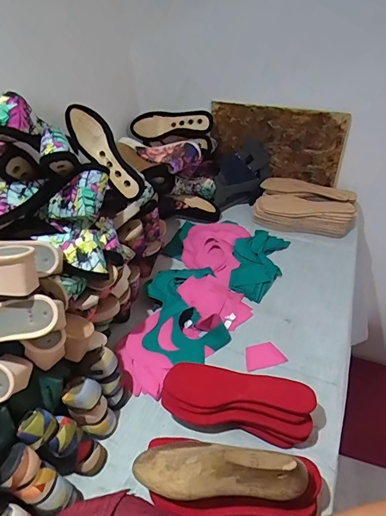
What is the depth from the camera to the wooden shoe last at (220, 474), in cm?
51.9
